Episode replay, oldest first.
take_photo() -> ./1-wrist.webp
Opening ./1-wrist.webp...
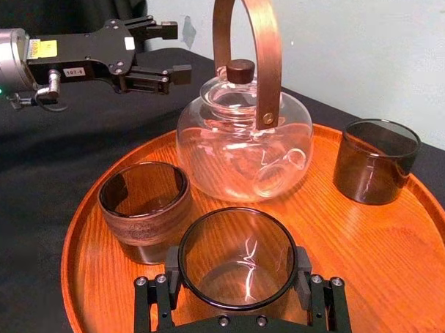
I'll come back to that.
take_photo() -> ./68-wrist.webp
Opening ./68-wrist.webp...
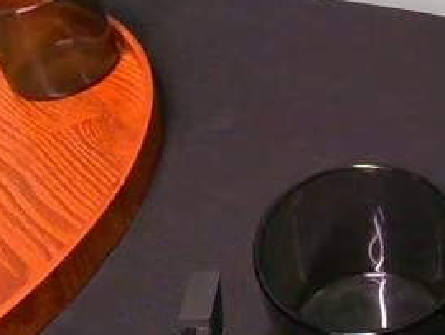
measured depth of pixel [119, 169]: 33.1 cm
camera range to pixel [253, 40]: 40.1 cm
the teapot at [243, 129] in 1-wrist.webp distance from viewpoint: 25.4 cm
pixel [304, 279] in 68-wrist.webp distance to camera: 23.4 cm
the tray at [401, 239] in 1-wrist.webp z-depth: 24.1 cm
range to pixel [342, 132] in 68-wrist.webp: 32.0 cm
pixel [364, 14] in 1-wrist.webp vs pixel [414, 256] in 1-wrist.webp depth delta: 14.7 cm
